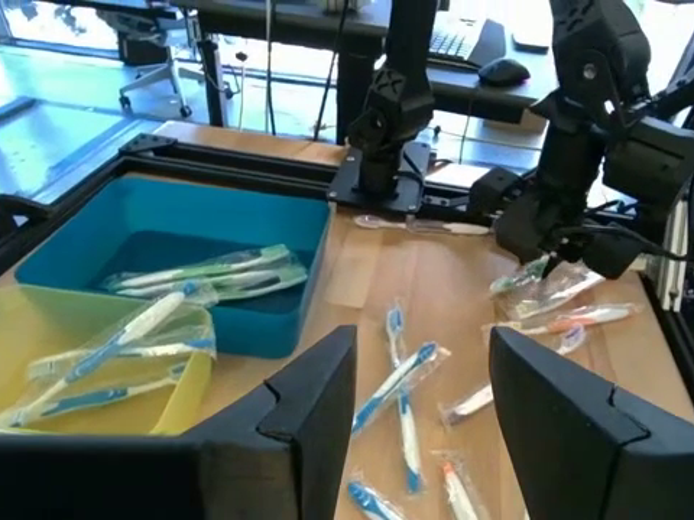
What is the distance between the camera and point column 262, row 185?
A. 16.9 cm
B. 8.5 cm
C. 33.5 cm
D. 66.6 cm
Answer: D.
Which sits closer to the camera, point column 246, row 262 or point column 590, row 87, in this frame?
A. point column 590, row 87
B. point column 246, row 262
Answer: A.
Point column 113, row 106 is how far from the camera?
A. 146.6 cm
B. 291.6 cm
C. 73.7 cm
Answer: B.
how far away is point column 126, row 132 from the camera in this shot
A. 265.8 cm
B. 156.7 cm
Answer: A.
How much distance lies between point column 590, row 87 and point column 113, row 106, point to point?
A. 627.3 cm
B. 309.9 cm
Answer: B.
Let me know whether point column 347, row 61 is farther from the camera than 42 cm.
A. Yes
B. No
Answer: A.
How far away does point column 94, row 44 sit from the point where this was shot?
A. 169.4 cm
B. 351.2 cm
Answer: B.
